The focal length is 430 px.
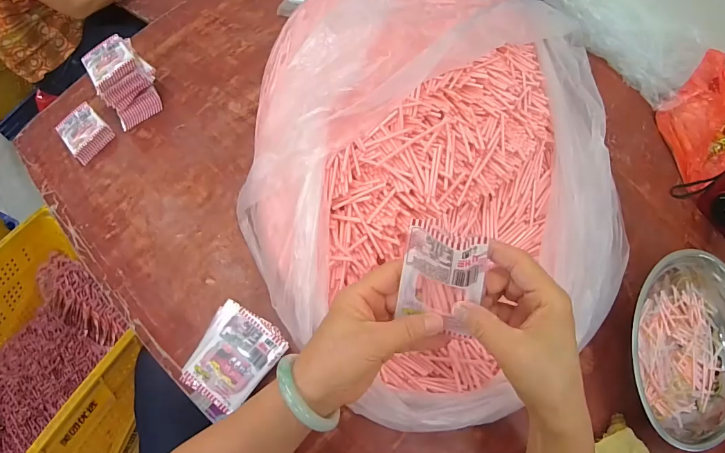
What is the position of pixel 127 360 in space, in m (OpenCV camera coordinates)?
(-0.373, 0.217, 0.581)

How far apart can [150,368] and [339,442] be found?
0.291 m

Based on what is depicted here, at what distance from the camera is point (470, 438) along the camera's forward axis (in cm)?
40.4

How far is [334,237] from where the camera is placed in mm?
438

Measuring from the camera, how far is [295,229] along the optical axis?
0.407 meters

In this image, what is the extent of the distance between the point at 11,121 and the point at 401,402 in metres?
1.641

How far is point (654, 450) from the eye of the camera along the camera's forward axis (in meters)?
0.379

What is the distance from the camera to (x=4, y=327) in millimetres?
648

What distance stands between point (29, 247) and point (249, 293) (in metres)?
0.601

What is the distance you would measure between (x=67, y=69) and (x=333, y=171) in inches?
36.20

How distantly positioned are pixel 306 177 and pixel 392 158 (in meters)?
0.100

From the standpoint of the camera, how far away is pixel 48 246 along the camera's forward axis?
2.422ft

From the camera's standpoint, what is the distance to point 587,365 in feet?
1.441

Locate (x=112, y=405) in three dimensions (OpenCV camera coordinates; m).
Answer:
(-0.405, 0.298, 0.565)

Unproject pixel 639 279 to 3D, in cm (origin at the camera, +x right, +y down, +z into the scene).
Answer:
(37.6, 7.0, 48.1)

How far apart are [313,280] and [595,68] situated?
634mm

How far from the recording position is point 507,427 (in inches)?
15.96

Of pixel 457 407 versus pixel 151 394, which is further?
pixel 151 394

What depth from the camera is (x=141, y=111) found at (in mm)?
578
